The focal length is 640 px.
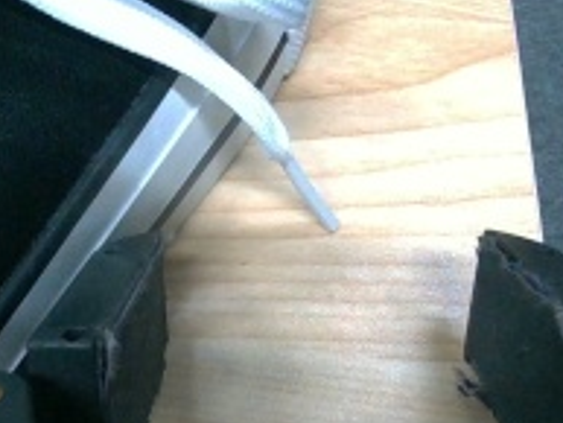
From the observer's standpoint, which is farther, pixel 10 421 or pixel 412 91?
pixel 412 91

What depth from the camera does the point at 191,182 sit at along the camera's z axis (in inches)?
4.53

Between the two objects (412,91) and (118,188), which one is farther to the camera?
(412,91)

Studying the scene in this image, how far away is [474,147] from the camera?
13.4 centimetres

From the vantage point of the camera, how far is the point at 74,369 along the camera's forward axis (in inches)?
2.38

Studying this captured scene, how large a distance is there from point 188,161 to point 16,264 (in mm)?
40

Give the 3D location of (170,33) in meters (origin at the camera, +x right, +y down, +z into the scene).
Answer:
(-0.016, -0.025, 0.092)

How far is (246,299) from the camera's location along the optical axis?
0.113 meters

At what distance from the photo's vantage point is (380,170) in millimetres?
130

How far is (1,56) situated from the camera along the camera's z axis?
81 millimetres

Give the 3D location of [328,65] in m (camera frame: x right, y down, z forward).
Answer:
(0.010, -0.033, 0.147)

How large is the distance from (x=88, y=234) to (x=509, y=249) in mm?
58

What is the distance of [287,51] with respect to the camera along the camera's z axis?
133 millimetres

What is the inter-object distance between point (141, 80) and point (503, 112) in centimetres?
8.1

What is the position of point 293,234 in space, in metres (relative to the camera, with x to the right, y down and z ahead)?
(0.002, 0.005, 0.121)

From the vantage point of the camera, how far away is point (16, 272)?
0.079 m

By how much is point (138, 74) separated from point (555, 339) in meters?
0.068

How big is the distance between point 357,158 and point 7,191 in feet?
0.240

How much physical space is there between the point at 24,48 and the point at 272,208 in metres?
0.056

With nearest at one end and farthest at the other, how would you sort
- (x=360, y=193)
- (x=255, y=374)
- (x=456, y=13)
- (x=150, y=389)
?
(x=150, y=389)
(x=255, y=374)
(x=360, y=193)
(x=456, y=13)

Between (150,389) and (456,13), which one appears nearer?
(150,389)

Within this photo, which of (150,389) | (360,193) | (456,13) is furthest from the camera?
(456,13)

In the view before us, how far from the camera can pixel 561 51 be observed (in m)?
1.035
